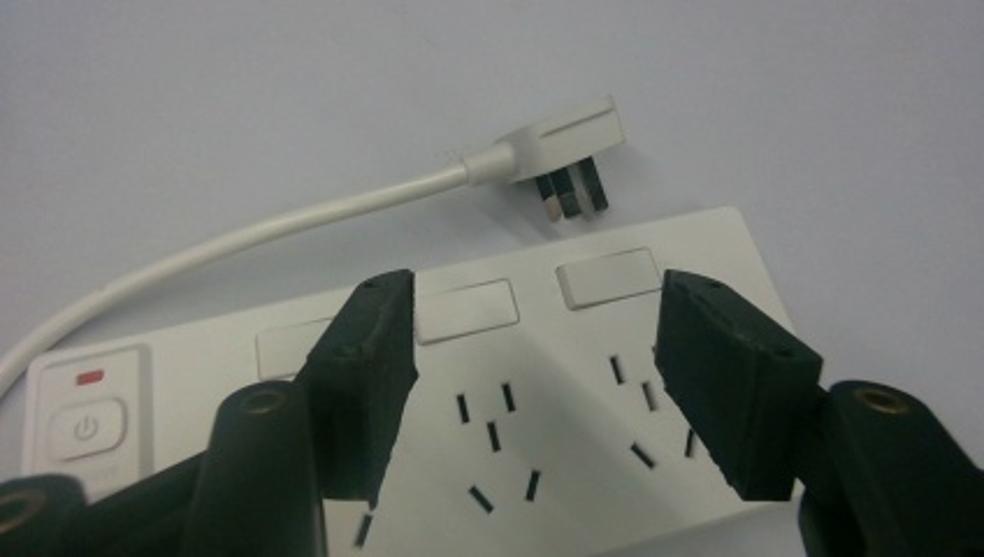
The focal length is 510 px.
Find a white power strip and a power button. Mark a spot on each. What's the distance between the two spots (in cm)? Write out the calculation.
White power strip: at (551, 465), depth ≈ 13.1 cm
Power button: at (87, 428), depth ≈ 13.0 cm
Offset in the image plane ≈ 12.1 cm
Depth offset = 13.1 − 13.0 = 0.1 cm
Total distance = √(offset in the image plane² + depth offset²) = √(12.1² + 0.1²) = 12.1 cm
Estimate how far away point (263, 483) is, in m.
0.054
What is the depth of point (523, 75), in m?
0.207
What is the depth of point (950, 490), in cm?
5.2
